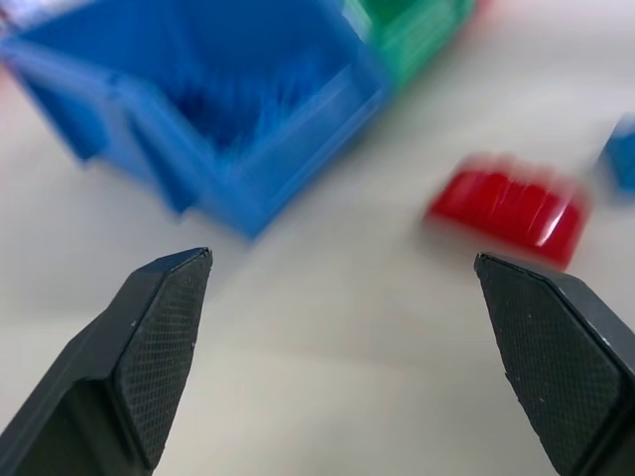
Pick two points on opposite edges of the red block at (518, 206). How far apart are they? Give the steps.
Real size ≈ 5.6 cm
Opposite edges: (450, 181), (582, 230)
Size in the image = √((582 − 450)² + (230 − 181)²) = 141 px
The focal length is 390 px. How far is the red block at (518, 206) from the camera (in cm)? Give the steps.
Depth = focal length × real size ÷ size in the image = 390 × 5.6 ÷ 141 = 15.5 cm
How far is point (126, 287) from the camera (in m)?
0.073
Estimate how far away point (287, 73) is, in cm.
22.2
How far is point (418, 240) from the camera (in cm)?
16.6
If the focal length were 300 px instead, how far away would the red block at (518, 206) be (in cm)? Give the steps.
Depth = focal length × real size ÷ size in the image = 300 × 5.6 ÷ 141 = 11.9 cm
